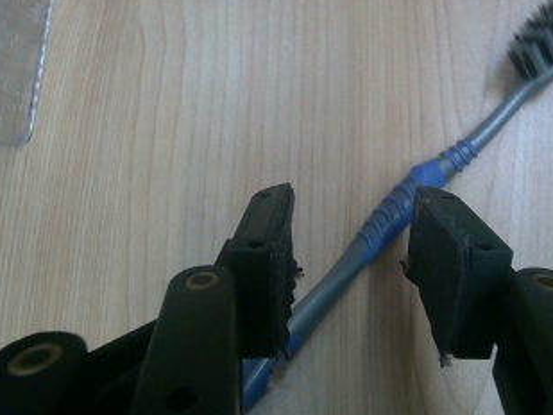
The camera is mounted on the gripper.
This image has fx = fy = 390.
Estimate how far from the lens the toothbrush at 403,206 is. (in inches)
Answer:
About 4.8 inches.
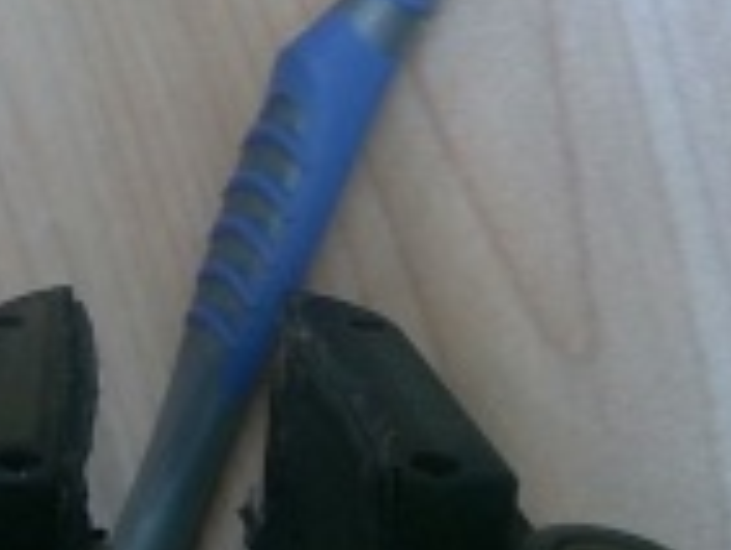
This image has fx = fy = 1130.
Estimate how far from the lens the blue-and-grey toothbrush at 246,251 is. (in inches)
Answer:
About 4.3 inches.
